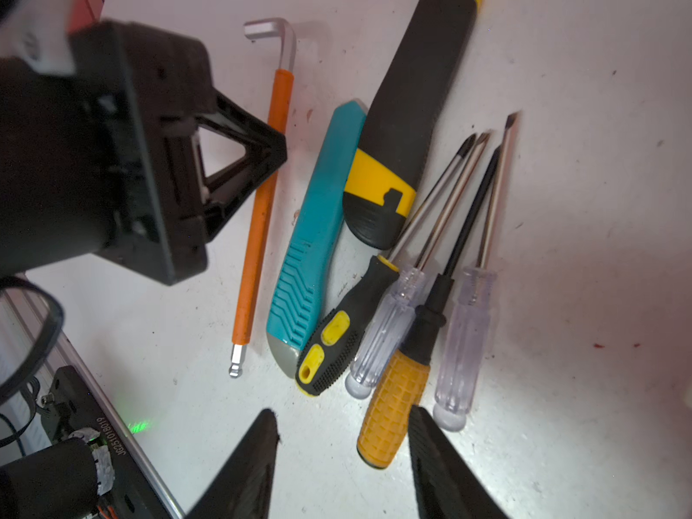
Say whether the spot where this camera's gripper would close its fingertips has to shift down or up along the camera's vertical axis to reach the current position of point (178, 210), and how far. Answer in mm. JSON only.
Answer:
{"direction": "up", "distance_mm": 64}

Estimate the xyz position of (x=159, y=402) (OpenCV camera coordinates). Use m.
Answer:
(-0.158, 0.113, 0.241)

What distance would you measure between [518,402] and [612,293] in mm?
61

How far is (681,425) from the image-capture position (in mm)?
119

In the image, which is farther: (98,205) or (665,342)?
(665,342)

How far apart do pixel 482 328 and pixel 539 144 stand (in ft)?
0.29

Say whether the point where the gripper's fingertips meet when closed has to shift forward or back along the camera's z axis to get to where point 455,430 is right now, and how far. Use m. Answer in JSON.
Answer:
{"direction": "forward", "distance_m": 0.046}

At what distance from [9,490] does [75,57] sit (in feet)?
0.98

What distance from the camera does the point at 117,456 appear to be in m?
0.25

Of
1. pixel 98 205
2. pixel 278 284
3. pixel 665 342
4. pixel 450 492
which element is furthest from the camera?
pixel 278 284

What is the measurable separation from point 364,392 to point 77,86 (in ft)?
0.54

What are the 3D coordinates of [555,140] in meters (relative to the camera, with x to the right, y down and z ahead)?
(0.098, -0.052, 0.139)

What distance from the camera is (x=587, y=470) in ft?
0.43

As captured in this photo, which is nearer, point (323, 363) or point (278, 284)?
point (323, 363)

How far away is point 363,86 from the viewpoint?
0.588 feet

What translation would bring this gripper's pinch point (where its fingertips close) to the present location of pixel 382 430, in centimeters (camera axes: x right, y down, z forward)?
(2.2, 2.9, 5.0)

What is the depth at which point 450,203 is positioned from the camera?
155 mm

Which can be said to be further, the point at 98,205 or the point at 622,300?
the point at 622,300

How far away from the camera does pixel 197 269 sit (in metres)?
0.10

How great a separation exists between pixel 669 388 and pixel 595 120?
0.358 ft

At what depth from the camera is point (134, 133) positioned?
75 millimetres

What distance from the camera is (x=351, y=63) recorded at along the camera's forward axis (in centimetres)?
18.3

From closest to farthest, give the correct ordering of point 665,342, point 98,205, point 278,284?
point 98,205, point 665,342, point 278,284

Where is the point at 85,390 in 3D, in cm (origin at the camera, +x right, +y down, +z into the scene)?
(-25.7, 12.1, 27.8)

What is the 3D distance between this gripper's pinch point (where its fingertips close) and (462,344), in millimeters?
76

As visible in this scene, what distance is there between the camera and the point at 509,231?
0.477ft

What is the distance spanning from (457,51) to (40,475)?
394mm
